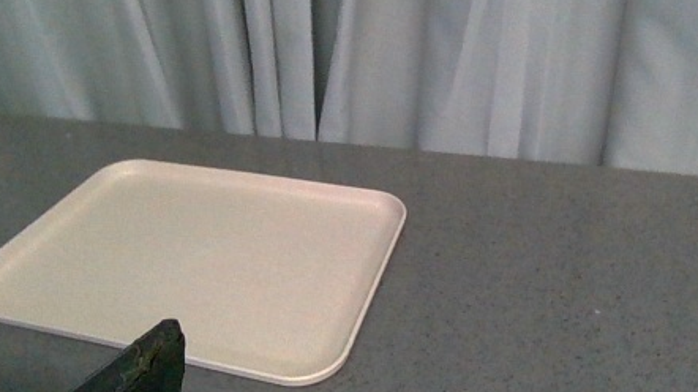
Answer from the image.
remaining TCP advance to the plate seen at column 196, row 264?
Around 33.7 cm forward.

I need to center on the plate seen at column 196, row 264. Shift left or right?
For the plate seen at column 196, row 264, it's left.

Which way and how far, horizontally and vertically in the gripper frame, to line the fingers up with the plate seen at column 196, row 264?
Move the gripper 16.9 cm left and 23.0 cm down.

